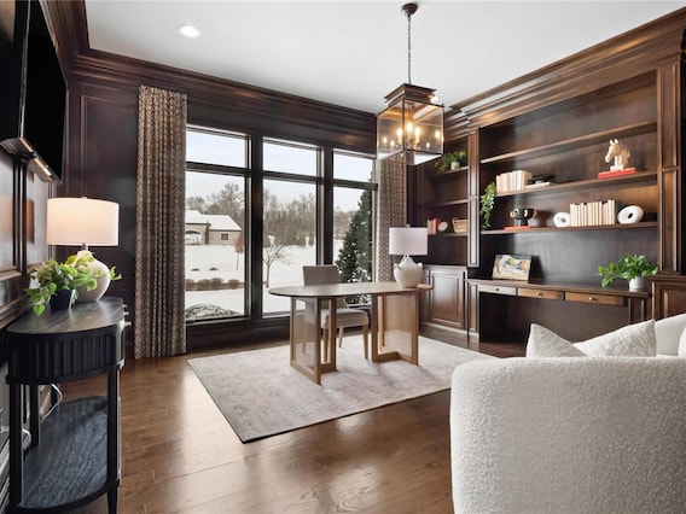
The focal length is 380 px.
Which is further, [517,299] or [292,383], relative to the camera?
[517,299]

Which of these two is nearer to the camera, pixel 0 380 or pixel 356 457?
pixel 0 380

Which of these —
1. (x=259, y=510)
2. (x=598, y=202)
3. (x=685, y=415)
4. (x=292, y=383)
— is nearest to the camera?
(x=685, y=415)

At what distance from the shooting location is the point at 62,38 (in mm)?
3009

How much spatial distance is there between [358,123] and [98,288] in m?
4.05

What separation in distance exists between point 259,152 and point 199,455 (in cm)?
345

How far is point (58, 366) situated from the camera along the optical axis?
4.55 feet

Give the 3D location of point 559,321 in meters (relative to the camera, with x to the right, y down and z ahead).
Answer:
(2.47, 0.74, 4.44)

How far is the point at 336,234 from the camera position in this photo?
17.4ft

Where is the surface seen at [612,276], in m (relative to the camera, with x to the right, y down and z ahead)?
(2.51, 0.19, 3.64)

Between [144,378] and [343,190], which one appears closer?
[144,378]

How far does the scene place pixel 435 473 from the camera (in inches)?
75.4

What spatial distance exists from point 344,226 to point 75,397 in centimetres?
360

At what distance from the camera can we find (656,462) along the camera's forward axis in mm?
882

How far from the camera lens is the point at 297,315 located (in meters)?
3.53

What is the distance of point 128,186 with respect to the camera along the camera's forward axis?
382cm

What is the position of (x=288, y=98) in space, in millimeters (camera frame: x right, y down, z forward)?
(-680, -1948, 4633)

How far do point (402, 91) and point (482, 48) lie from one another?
1373 mm

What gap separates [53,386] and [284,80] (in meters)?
3.58

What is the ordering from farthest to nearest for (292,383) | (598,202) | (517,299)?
1. (517,299)
2. (598,202)
3. (292,383)

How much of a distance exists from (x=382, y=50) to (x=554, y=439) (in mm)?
3576

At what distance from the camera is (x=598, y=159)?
411cm

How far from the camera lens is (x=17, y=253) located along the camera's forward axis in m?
1.85
